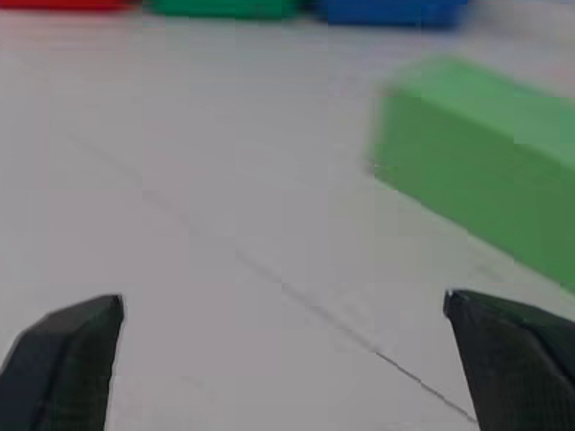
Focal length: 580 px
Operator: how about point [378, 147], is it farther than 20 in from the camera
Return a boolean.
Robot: False
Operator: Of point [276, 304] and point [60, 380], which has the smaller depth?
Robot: Point [60, 380] is nearer.
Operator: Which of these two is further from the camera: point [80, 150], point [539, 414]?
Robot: Point [80, 150] is more distant.
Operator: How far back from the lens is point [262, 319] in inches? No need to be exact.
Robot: 9 in.
